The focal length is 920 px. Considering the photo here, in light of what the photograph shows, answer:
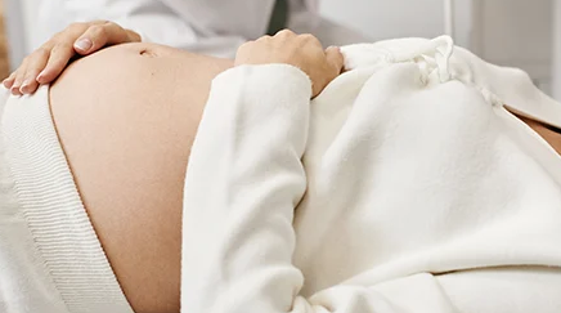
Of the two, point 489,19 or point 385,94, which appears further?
point 489,19

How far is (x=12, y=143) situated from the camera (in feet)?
2.66

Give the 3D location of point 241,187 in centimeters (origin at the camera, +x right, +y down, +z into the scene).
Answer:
(-3, 2, 70)

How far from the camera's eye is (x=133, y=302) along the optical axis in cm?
80

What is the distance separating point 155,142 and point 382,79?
0.20 m

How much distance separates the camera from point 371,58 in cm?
85

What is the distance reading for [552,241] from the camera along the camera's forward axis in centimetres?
69

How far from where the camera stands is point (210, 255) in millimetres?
673

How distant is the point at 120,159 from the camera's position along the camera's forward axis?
2.57 feet

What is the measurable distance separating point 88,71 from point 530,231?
0.43 m

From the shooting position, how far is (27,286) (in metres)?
0.76

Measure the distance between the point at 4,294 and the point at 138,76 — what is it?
22 centimetres

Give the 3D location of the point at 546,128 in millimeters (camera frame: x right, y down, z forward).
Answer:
(275, -29, 941)

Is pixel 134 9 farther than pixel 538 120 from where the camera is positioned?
Yes

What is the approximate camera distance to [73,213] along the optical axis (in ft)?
2.52

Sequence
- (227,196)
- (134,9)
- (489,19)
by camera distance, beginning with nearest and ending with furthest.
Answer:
(227,196) → (134,9) → (489,19)

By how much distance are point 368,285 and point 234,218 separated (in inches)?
5.1

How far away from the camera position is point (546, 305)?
2.24ft

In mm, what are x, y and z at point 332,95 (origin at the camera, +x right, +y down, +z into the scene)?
(46, -53, 805)

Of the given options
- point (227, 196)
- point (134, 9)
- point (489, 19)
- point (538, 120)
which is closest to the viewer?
point (227, 196)

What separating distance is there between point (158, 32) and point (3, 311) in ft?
2.39

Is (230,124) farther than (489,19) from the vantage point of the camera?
No

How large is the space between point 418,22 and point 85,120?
1421 mm
